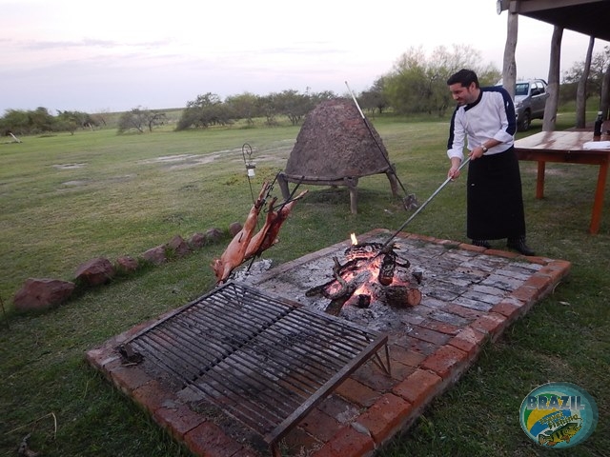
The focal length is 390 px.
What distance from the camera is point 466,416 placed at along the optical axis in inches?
80.4

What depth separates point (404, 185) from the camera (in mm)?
7734

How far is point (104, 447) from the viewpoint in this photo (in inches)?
80.6

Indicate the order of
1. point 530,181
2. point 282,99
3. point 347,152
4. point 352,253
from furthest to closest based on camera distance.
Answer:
point 282,99 > point 530,181 > point 347,152 > point 352,253

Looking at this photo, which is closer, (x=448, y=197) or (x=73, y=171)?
(x=448, y=197)

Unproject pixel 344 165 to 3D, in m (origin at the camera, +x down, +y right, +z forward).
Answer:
(-0.97, 0.60, 6.00)

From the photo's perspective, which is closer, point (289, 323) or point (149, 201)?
point (289, 323)

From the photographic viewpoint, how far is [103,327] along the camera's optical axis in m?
3.25

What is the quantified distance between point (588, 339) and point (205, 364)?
246cm

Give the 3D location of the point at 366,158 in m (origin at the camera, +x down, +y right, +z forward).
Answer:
(-1.08, 0.95, 6.05)

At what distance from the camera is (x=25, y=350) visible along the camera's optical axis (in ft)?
9.86

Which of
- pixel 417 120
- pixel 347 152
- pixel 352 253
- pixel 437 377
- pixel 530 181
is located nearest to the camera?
pixel 437 377

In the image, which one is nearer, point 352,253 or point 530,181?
point 352,253

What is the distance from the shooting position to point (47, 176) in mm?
12797

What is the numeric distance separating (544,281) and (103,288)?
4025 millimetres

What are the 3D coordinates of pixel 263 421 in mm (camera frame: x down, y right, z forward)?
(887, -191, 1806)

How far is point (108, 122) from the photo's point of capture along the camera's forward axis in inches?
1848

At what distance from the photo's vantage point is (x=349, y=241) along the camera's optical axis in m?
4.48

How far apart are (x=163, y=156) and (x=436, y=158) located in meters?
11.4

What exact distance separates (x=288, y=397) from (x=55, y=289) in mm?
2836

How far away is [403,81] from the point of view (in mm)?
28562

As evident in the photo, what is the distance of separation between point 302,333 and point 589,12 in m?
11.2

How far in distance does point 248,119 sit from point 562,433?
3519 centimetres
